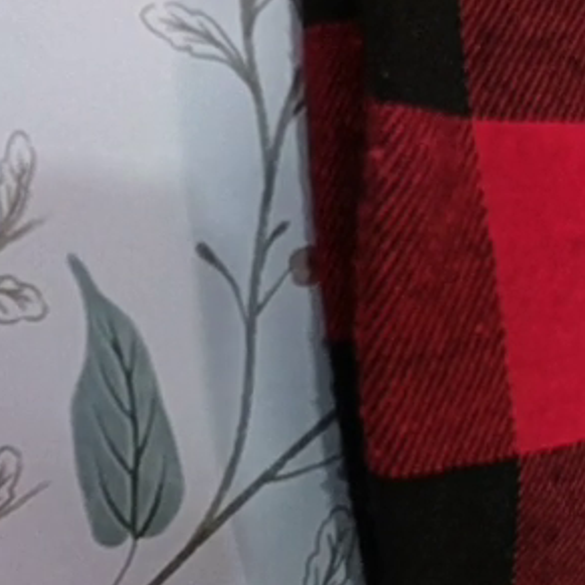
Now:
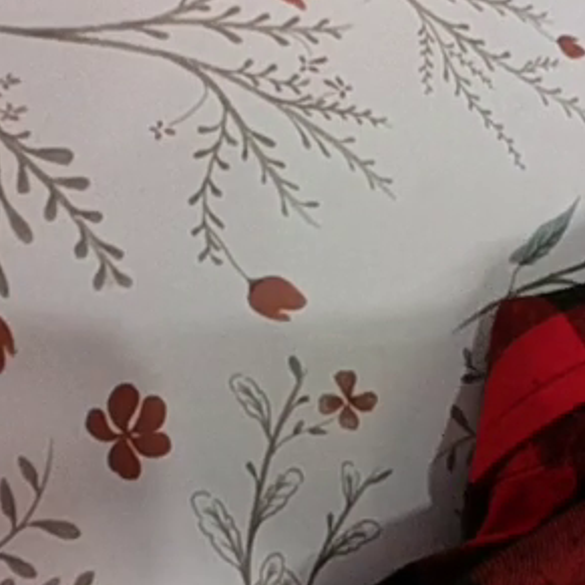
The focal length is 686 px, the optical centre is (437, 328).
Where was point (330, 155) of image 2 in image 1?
out of view
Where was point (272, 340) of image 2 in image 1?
out of view
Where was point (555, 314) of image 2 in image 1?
out of view
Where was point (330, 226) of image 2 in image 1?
out of view
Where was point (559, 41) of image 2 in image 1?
out of view
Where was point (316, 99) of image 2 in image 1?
out of view
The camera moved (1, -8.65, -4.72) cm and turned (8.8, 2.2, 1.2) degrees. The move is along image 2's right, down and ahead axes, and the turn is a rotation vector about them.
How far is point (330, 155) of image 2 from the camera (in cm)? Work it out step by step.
Same point in image 1: out of view, so can't triangulate
Estimated depth ≈ 14.4 cm
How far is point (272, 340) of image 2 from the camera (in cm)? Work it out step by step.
Same point in image 1: out of view, so can't triangulate
Estimated depth ≈ 13.6 cm
